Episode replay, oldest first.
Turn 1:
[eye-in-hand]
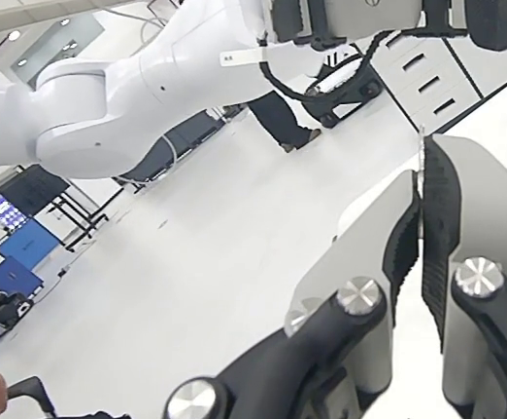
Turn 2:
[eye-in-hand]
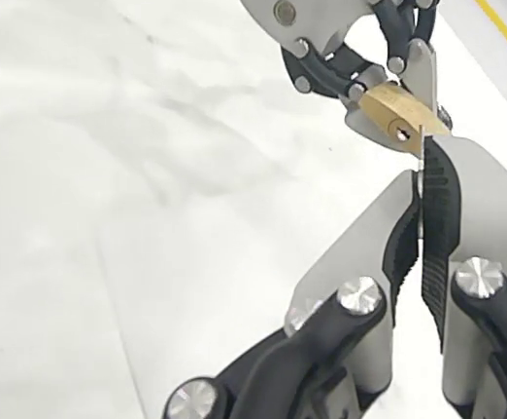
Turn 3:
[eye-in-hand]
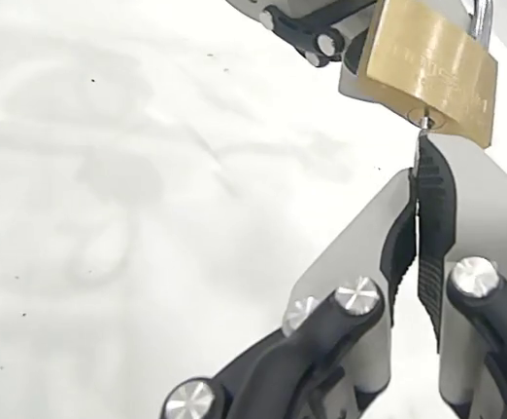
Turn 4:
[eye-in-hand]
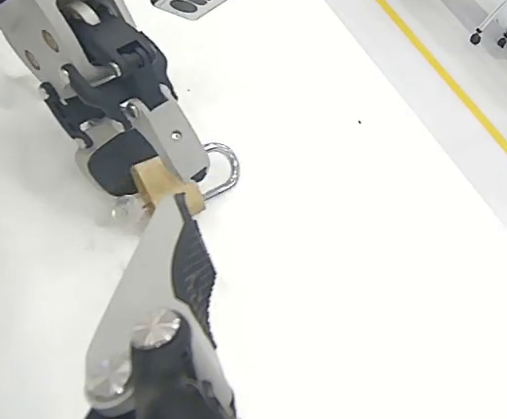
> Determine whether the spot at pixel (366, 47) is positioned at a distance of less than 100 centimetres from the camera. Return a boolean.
false
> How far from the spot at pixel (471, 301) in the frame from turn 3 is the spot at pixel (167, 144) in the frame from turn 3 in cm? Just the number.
31
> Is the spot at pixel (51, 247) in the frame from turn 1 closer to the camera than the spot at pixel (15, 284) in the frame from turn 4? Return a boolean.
false
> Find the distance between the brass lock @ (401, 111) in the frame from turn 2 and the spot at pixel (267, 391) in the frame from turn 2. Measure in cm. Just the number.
15
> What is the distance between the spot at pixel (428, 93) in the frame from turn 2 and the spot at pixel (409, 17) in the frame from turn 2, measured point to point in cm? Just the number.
4
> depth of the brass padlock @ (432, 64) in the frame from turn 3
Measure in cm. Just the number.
13
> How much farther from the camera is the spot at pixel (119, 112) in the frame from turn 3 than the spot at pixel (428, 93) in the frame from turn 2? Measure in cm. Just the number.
17
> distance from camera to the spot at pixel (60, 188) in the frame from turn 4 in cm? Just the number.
33
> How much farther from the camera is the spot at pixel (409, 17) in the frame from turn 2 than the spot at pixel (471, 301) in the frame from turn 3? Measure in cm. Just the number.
12
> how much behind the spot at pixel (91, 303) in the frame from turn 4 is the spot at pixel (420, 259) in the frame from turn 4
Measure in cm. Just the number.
9
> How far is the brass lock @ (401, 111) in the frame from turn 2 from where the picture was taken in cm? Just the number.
20
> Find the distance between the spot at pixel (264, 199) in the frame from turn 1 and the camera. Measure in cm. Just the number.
370
